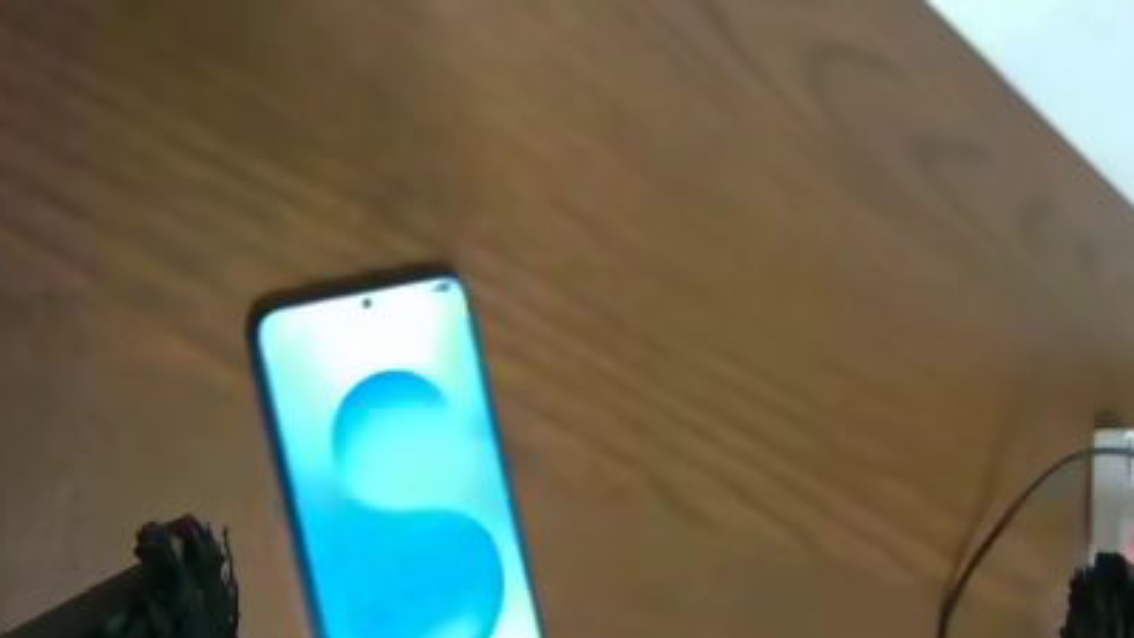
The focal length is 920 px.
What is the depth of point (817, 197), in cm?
47.9
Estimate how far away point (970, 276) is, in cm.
57.5
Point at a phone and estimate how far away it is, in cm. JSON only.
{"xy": [372, 381], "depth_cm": 29.5}
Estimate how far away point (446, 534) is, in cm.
30.4
